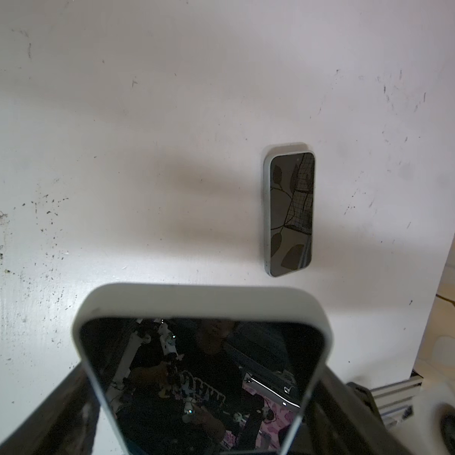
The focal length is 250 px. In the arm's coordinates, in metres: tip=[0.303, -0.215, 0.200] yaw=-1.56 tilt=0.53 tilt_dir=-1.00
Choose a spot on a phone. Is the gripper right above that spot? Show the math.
Phone: at (289, 173)
Spot straight below the gripper: (120, 247)
Gap right in the picture ~ 0.201 m
Gap up in the picture ~ 0.068 m
Picture right, in the arm's axes = (cos(yaw), sin(yaw)) = (cos(-1.56), sin(-1.56)) = (0.011, -1.000)
Picture up, in the arm's axes = (-sin(yaw), cos(yaw)) = (1.000, 0.011)
Move = gap right * picture right + gap up * picture up = 0.201 * (0.011, -1.000) + 0.068 * (1.000, 0.011) = (0.070, -0.200) m
Goal = tip + move = (0.303, -0.215) + (0.070, -0.200) = (0.373, -0.415) m
Length of the move = sqrt(0.070**2 + (-0.200)**2) = 0.212 m
Lined up (within 0.02 m)? 0.212 >= 0.02, so no
